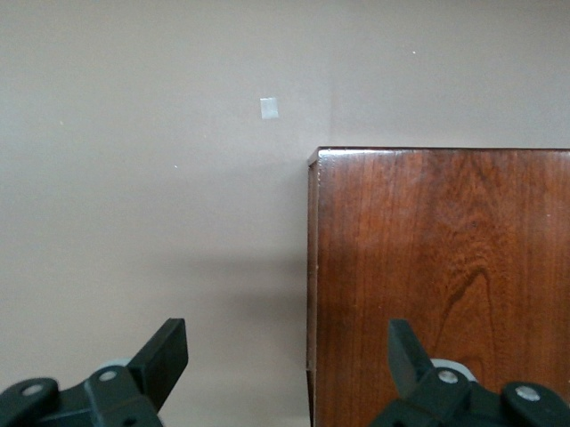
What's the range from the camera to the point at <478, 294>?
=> 13.0 inches
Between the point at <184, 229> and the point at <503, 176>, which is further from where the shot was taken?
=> the point at <184, 229>
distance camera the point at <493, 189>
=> 12.6 inches
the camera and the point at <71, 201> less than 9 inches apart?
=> no
